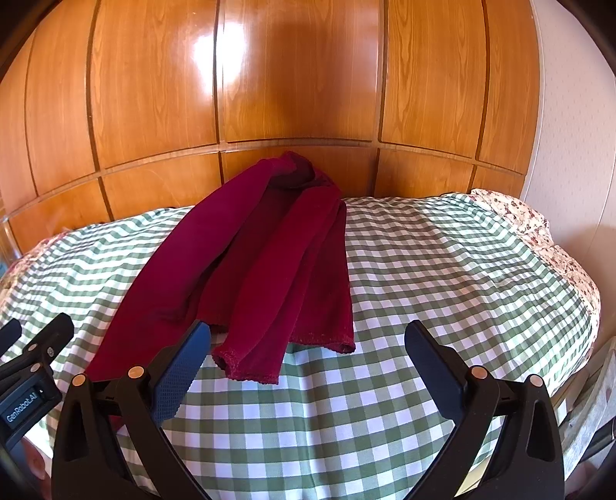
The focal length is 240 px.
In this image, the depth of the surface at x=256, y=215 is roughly 0.395 m.
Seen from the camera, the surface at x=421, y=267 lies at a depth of 0.365 m.
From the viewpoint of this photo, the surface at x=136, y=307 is 0.223 m away.
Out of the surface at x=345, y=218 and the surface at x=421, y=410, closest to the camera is the surface at x=421, y=410.
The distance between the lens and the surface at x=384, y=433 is 0.162 m.
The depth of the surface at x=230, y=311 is 0.232 m.
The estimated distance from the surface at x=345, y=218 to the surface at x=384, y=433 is 0.360 m.
